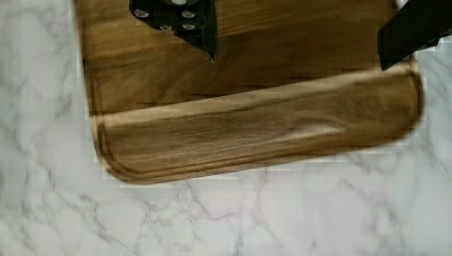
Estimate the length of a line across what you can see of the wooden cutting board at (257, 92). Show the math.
Physical size ≈ 39.7 cm
Opposite edges: (86, 92), (422, 92)
Size in pixels = 422 − 86 = 336 px
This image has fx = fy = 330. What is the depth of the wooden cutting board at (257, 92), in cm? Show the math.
Distance from the camera = focal length × physical size ÷ size in pixels = 330 × 39.7 ÷ 336 = 39.0 cm
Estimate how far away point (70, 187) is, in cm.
38.8
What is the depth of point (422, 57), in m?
0.406
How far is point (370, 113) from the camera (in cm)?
38.2
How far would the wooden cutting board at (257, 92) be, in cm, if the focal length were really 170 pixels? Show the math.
Distance from the camera = focal length × physical size ÷ size in pixels = 170 × 39.7 ÷ 336 = 20.1 cm
